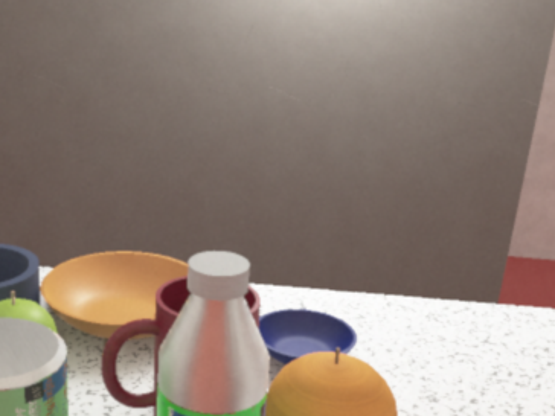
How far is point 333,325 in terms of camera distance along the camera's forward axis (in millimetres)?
706

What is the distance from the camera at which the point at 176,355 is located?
0.424m

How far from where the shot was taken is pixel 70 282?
733mm

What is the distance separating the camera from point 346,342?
68.5 cm

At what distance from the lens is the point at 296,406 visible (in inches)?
20.16

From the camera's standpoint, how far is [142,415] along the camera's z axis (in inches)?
23.18
